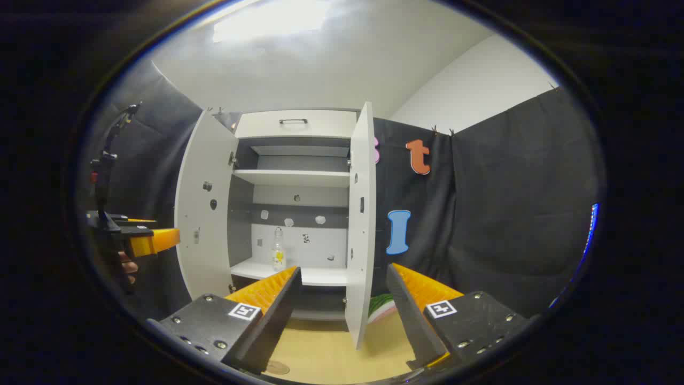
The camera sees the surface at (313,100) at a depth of 217.3 cm.
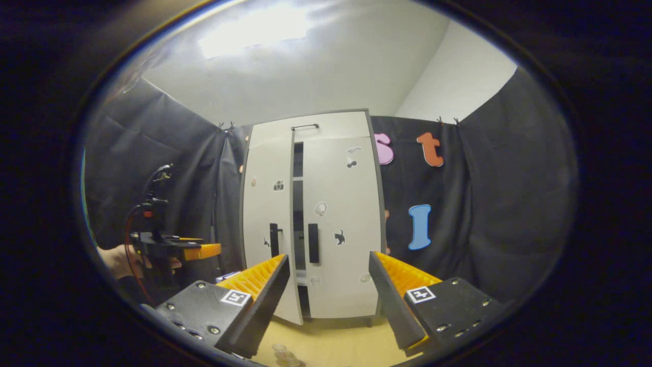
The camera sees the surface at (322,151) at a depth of 59.1 cm.
